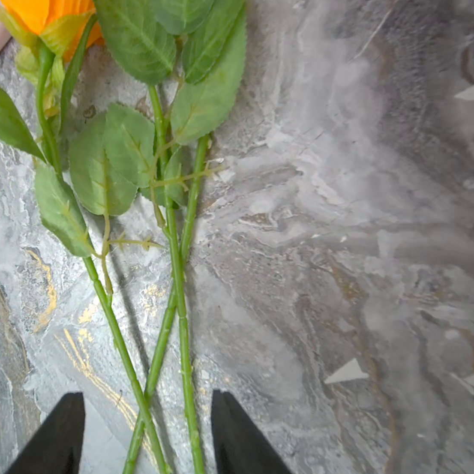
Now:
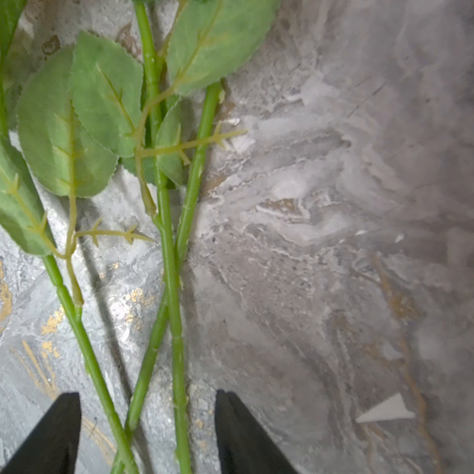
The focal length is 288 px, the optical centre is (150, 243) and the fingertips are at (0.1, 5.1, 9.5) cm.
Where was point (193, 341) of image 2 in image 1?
[196, 324]
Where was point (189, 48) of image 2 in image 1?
[185, 114]
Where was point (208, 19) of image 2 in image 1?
[197, 96]
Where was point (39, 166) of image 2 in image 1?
[83, 195]
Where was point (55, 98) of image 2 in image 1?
[94, 148]
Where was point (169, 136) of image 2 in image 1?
[173, 172]
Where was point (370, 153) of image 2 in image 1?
[317, 179]
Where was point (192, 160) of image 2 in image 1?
[190, 187]
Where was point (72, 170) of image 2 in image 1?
[106, 197]
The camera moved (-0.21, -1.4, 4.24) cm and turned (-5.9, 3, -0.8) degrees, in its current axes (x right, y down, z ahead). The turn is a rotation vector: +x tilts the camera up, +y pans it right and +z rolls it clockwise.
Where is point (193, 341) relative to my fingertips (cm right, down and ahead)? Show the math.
Match in image 1: (196, 324)
Lens distortion: small
Without the rotation = (196, 324) rotated by (5.9, -3, 0.8) degrees = (179, 293)
Shift in y = 293 - 341 = -48 px
Pixels from centre = 293 - 243 = 50 px
Depth = (focal length · move down - pixels from centre · move ahead) / shift = (288 · (-1.4) - 50 · 4.24) / (-48) = (-403.2 - 212) / (-48) = -615.2 / (-48) = 12.8 cm
Right of the camera ≈ 1.9 cm
Down from the camera ≈ 4.1 cm
From the fingertips = (right, down, depth) - fingertips = (1.9, 4.1, 12.8) - (0.1, 5.1, 9.5) = (1.8, -1.0, 3.3) cm
Between the fingers? no
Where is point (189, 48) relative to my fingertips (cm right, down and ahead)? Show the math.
Match in image 1: (185, 114)
Lens distortion: small
Without the rotation = (185, 114) rotated by (5.9, -3, 0.8) degrees = (173, 78)
Shift in y = 78 - 48 = 30 px
Pixels from centre = 78 - 243 = -165 px
Depth = (focal length · move down - pixels from centre · move ahead) / shift = (288 · (-1.4) - (-165) · 4.24) / 30 = (-403.2 - (-699.6)) / 30 = 296.4 / 30 = 9.9 cm
Right of the camera ≈ 1.4 cm
Down from the camera ≈ -6.3 cm
From the fingertips = (right, down, depth) - fingertips = (1.4, -6.3, 9.9) - (0.1, 5.1, 9.5) = (1.3, -11.4, 0.4) cm
Between the fingers? no
